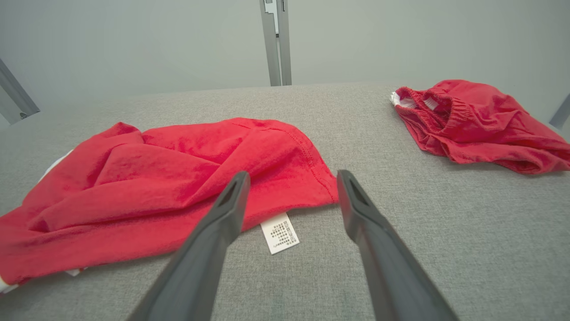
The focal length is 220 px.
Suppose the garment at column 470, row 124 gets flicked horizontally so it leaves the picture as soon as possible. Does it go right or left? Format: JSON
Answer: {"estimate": "right"}
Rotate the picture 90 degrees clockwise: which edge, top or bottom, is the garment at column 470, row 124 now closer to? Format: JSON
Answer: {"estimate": "bottom"}
